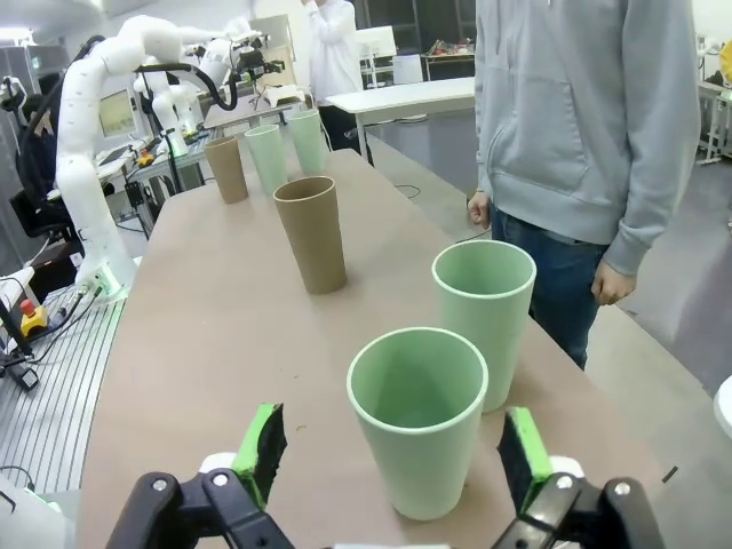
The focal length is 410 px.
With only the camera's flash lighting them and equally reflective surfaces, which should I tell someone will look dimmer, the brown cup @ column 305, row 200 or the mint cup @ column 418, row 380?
the brown cup
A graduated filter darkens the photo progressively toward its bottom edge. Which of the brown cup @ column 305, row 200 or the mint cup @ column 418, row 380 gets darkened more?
the mint cup
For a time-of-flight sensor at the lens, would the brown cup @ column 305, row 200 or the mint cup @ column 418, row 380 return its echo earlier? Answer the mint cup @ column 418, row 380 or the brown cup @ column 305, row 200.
the mint cup
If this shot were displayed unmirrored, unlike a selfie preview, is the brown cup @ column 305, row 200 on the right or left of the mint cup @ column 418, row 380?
left
